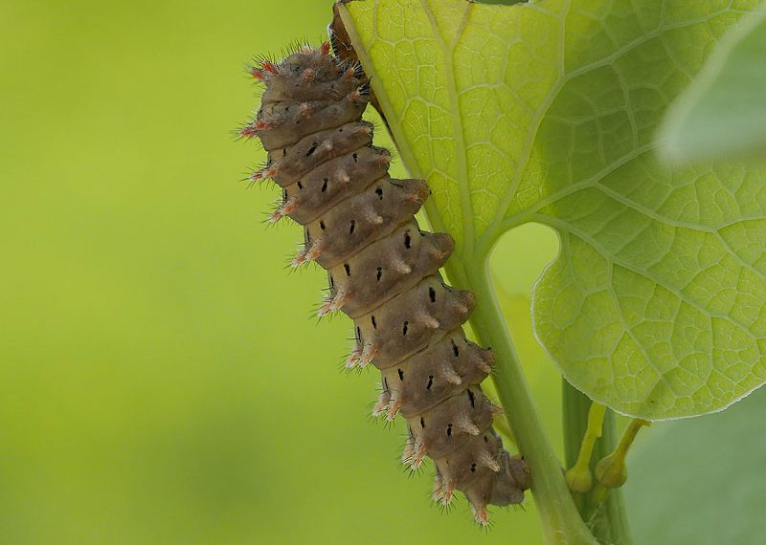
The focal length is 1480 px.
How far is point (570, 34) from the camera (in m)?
0.087
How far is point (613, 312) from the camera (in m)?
0.093
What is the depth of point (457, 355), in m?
0.100
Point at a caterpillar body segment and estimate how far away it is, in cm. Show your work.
Location: (382, 273)
Edge pixels: (286, 59), (485, 522)
Span in pixels = sqrt((485 - 286)^2 + (522 - 59)^2) = 504 px
Real span: about 3.4 cm
Distance = focal length * real span / span in pixels = 1480 * 3.4 / 504 = 10.0 cm
